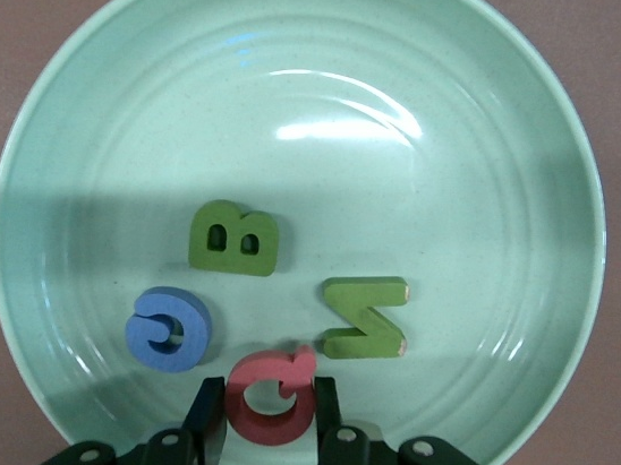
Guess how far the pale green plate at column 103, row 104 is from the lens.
0.144 metres, roughly.
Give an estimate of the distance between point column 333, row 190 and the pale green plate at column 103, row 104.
They're about 0.083 metres apart.
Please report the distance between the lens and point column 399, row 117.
Point column 399, row 117 sits about 0.154 metres away.
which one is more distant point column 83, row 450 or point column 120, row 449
The farther one is point column 120, row 449.
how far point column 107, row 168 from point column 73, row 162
Estimated: 0.011 metres.
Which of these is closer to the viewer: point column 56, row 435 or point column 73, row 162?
Point column 73, row 162 is closest.
